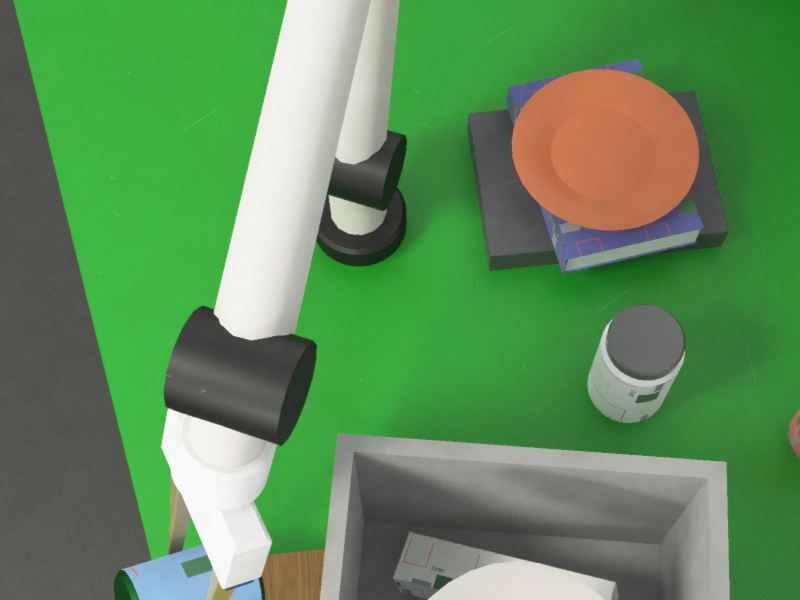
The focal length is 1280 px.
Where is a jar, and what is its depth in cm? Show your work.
Location: (636, 363)
Opposite edges: (599, 344), (672, 381)
Apparent size = √((672 - 599)² + (381 - 344)²) = 82 px
True size ≈ 7.2 cm
Depth = focal length · true size / apparent size = 1280 · 7.2 / 82 = 112.4 cm
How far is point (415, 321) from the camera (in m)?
1.269
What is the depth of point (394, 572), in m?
1.164
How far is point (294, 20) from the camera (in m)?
0.859
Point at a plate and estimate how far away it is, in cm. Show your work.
Location: (605, 149)
Opposite edges: (512, 149), (698, 149)
Apparent size = 698 - 512 = 186 px
True size ≈ 18.2 cm
Depth = focal length · true size / apparent size = 1280 · 18.2 / 186 = 125.2 cm
